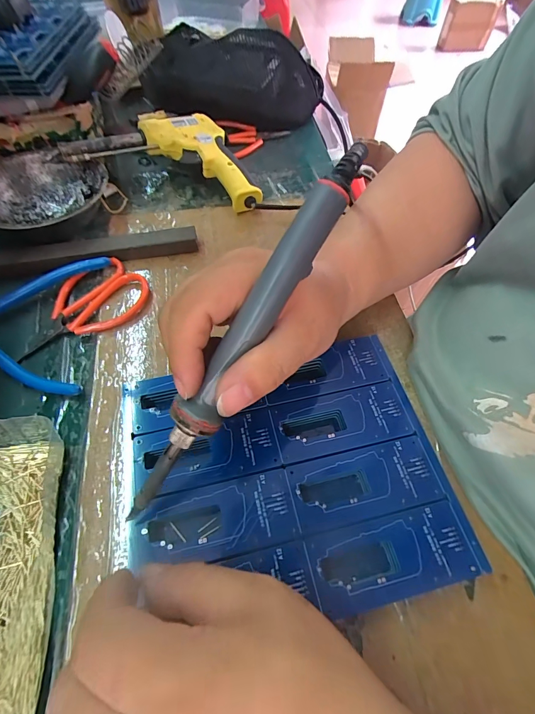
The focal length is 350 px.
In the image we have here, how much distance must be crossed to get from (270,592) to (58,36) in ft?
1.648

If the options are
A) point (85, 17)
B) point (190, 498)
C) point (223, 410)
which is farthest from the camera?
point (85, 17)

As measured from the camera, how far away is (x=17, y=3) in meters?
0.339

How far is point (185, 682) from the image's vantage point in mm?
108

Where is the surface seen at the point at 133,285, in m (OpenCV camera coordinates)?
(-0.121, -0.065, 0.320)

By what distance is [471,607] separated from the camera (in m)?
0.199

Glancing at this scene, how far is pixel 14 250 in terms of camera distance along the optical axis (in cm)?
32.8

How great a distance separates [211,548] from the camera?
19.7cm

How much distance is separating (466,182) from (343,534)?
0.284 m

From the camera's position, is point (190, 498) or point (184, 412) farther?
point (190, 498)

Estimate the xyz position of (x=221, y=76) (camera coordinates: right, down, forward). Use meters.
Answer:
(-0.057, -0.343, 0.431)

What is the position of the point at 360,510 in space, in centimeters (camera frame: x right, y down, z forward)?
(5.5, 9.1, 20.8)

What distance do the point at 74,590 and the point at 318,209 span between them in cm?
24.6

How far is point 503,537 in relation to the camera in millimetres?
217

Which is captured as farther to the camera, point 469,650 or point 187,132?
point 187,132

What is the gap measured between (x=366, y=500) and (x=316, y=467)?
0.035m

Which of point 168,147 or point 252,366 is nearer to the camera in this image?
point 252,366

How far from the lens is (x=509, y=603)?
20.0 cm

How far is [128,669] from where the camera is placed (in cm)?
11.4

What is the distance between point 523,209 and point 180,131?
34.3cm

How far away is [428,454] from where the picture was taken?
0.227 metres

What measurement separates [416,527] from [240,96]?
482 millimetres

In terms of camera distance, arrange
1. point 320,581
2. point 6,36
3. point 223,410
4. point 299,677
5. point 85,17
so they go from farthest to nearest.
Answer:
point 85,17, point 6,36, point 320,581, point 223,410, point 299,677
